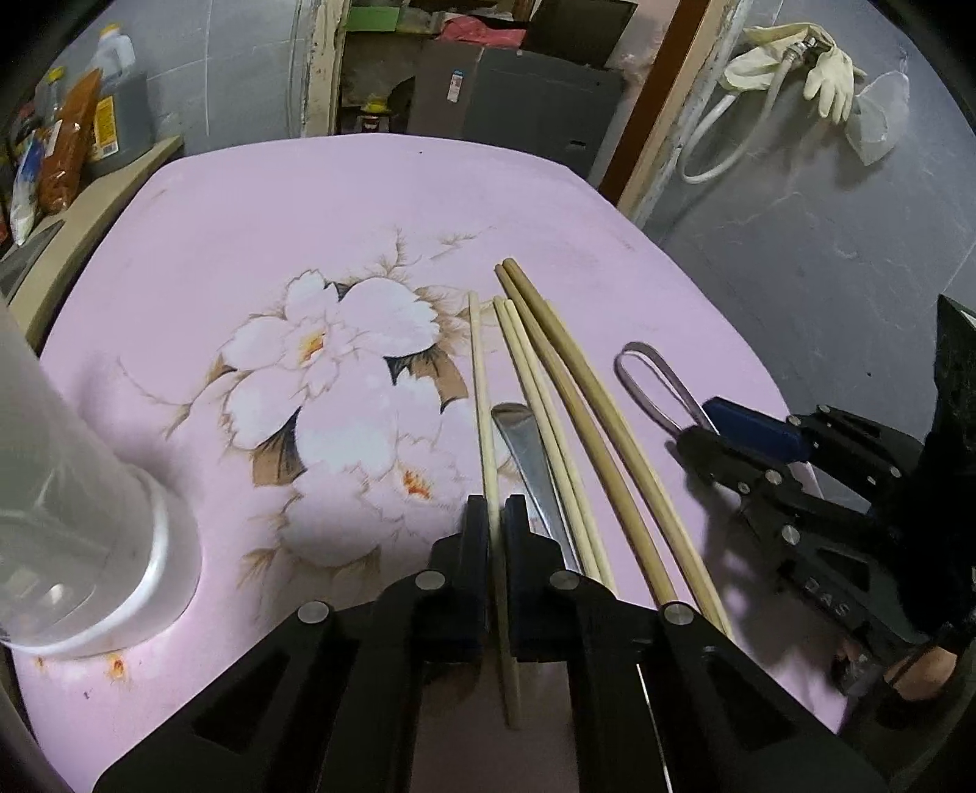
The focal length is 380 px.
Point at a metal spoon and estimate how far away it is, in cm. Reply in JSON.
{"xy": [531, 452], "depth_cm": 14.8}
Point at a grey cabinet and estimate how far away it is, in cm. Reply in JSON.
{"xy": [519, 104], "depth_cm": 76.6}
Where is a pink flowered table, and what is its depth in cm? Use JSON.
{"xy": [305, 202], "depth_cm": 20.3}
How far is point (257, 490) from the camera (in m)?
0.109
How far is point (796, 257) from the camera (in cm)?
52.4
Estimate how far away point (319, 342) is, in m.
0.146
